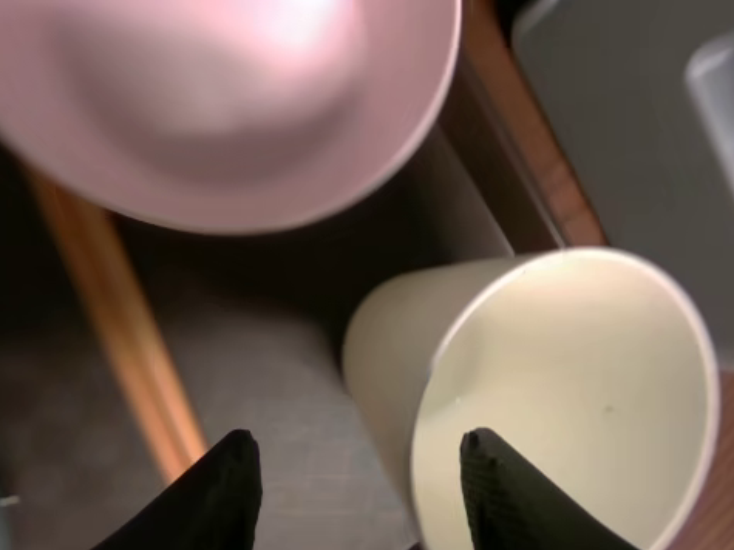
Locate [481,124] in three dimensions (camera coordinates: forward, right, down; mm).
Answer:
(184, 42, -55)

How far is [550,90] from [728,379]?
161 millimetres

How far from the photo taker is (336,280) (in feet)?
0.562

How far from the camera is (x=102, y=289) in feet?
0.486

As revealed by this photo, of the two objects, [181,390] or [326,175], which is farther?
[181,390]

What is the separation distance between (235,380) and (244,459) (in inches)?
3.19

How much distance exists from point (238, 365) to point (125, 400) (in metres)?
0.036

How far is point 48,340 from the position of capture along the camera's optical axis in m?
0.146

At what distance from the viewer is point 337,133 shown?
0.152 m

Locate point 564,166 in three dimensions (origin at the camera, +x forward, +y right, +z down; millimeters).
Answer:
(205, 80, -44)

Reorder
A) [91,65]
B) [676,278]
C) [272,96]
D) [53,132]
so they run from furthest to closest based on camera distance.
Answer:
[676,278] → [272,96] → [91,65] → [53,132]

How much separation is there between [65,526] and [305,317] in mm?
97

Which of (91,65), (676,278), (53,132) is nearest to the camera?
(53,132)

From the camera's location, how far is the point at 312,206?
121 millimetres

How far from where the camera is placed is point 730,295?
182 mm

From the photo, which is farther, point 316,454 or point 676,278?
point 676,278

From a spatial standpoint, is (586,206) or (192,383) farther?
(586,206)

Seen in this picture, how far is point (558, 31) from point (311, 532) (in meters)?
0.193

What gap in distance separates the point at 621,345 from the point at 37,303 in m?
0.163

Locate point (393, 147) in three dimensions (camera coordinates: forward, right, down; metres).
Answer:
(0.125, 0.006, -0.032)

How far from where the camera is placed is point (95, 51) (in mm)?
140

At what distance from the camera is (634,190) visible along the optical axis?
186 millimetres

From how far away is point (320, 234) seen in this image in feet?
0.554
